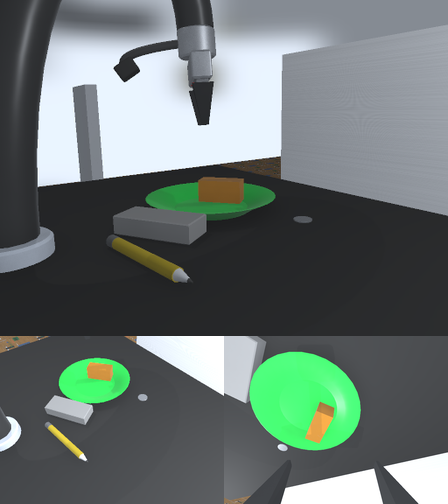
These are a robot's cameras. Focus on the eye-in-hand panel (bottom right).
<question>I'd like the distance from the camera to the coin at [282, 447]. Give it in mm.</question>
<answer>308mm</answer>
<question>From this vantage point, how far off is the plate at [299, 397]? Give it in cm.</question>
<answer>22.3cm</answer>
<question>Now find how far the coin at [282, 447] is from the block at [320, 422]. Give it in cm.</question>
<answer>16.5cm</answer>
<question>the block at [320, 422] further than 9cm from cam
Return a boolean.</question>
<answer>true</answer>
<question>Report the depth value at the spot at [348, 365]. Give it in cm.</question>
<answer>19.1cm</answer>
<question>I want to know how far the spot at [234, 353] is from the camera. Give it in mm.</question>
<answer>167mm</answer>
